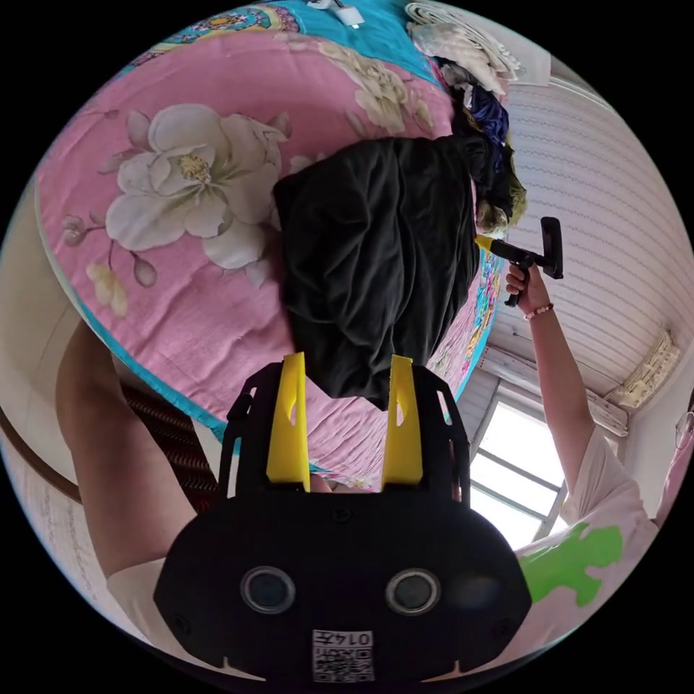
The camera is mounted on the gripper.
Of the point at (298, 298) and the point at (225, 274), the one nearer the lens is the point at (225, 274).
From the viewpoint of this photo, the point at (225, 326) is 168 millimetres away.
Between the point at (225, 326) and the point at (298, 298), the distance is 75 millimetres.
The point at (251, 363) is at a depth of 205 millimetres.
